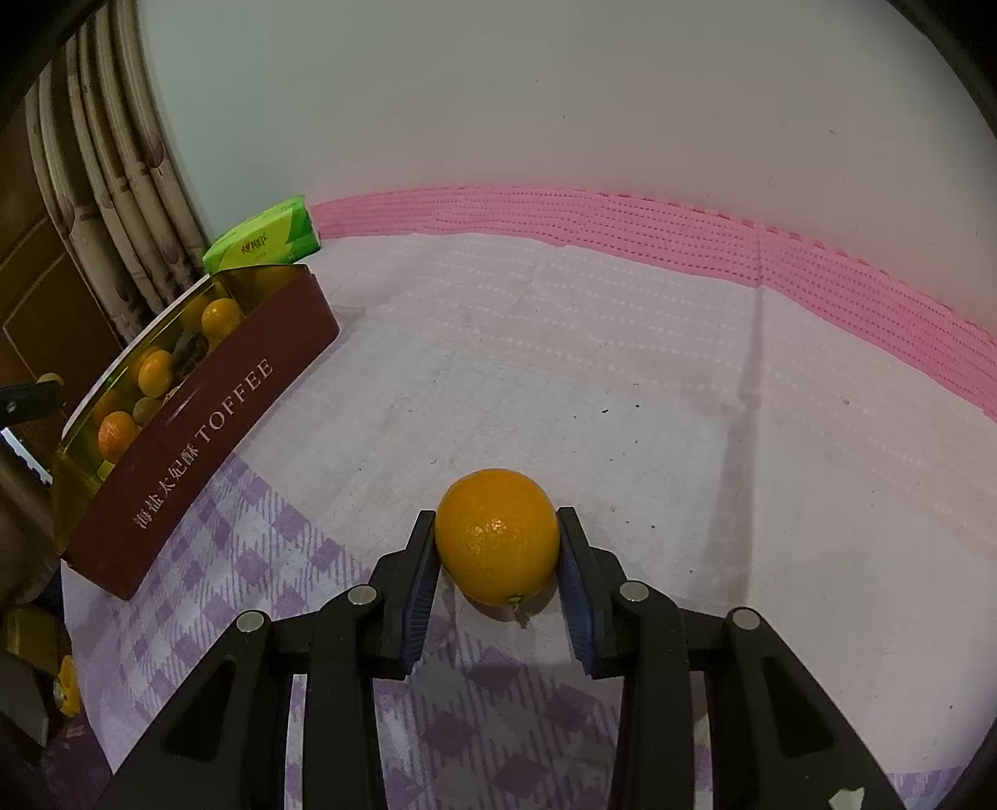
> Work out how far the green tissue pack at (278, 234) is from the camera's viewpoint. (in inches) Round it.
Close to 13 in.
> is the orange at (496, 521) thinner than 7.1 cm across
Yep
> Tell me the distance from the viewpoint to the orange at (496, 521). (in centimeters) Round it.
The orange at (496, 521) sits about 10 cm away.
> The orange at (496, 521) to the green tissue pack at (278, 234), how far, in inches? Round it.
Just about 16 in.
